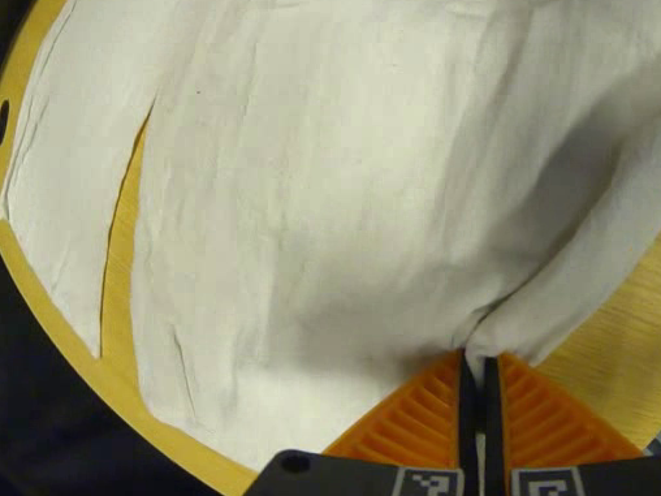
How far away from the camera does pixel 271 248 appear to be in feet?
0.573

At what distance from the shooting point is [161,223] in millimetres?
202

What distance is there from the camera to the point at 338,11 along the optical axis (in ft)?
0.473

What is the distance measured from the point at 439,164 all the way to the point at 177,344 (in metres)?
0.174

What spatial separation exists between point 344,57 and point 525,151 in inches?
3.16

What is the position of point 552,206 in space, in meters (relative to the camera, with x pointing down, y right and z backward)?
(-0.014, 0.072, -0.121)

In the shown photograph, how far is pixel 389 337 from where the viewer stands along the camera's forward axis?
156 mm

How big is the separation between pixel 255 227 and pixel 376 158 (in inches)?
2.48

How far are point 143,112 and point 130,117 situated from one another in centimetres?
1.3

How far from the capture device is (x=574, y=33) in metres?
0.104

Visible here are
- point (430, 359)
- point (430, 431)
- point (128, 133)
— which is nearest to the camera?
point (430, 431)

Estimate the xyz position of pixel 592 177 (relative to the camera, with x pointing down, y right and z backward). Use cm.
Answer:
(-2.5, 8.3, -11.2)

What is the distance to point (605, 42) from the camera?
9.9cm

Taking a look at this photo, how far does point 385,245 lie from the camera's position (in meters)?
0.149

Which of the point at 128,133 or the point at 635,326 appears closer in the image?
the point at 635,326

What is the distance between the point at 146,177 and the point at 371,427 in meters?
0.172

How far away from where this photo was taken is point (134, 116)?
20.6 centimetres

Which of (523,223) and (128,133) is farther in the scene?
(128,133)

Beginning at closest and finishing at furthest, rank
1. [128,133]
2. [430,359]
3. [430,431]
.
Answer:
[430,431] → [430,359] → [128,133]

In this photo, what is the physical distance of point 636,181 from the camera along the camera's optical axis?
10.2 centimetres

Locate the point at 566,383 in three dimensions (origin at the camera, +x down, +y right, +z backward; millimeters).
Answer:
(62, 82, -131)

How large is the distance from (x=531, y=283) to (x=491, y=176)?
4.3 centimetres

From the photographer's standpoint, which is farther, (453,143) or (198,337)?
(198,337)
